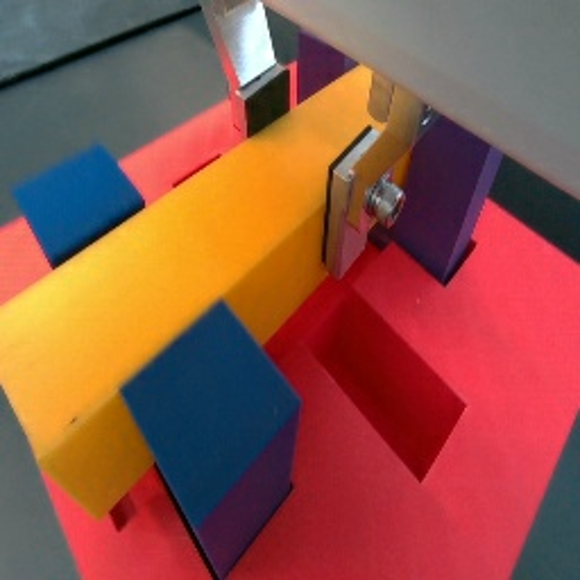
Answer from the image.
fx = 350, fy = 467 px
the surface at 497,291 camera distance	0.170 m
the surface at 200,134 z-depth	0.221 m
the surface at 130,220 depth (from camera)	0.106 m
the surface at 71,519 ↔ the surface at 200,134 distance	0.168 m
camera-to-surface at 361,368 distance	0.189 m
